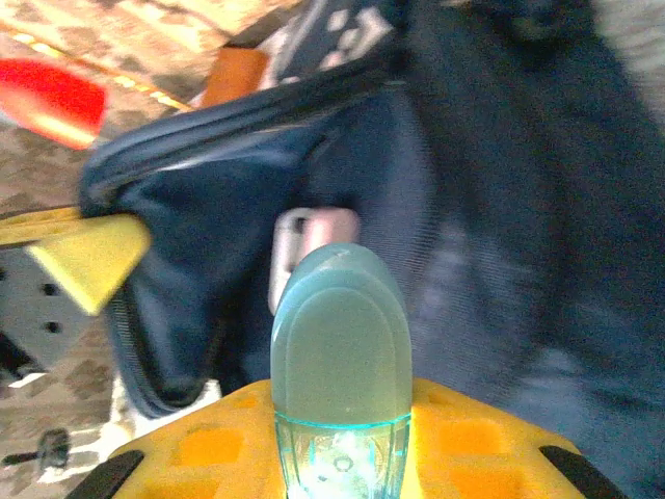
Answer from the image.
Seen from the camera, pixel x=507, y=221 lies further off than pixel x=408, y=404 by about 0.08 meters.
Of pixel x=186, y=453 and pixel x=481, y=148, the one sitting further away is pixel x=481, y=148.
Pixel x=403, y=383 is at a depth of 0.07 meters.
